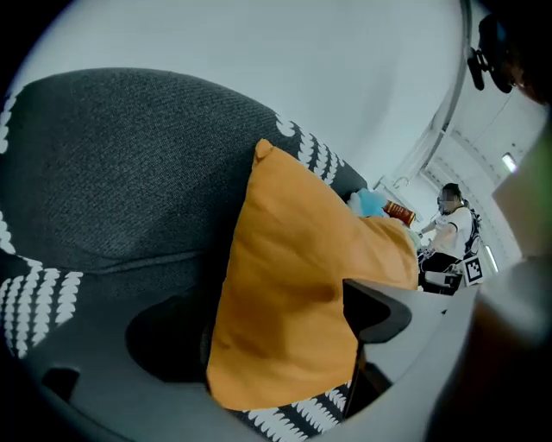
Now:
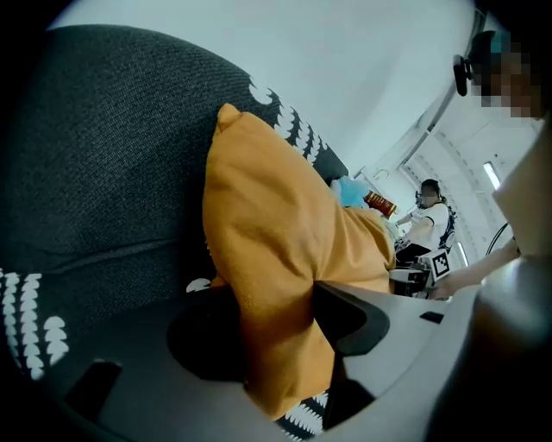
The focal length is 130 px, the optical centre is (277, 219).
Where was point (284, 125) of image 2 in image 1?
[305, 151]
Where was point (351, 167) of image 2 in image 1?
[369, 178]
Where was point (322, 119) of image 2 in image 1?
[337, 138]
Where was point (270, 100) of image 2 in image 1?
[293, 132]
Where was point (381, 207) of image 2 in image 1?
[401, 216]
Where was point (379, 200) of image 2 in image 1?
[399, 209]
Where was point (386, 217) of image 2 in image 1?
[407, 225]
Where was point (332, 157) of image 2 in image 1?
[350, 172]
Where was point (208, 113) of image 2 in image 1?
[247, 148]
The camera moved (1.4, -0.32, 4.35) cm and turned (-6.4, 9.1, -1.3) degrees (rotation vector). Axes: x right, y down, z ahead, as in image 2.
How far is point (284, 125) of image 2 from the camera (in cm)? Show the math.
Match in image 1: (305, 151)
Lens distortion: too large to triangulate
Depth ≈ 21.0 cm
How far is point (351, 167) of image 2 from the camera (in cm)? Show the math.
Match in image 1: (369, 178)
Lens distortion: too large to triangulate
Depth ≈ 88.5 cm
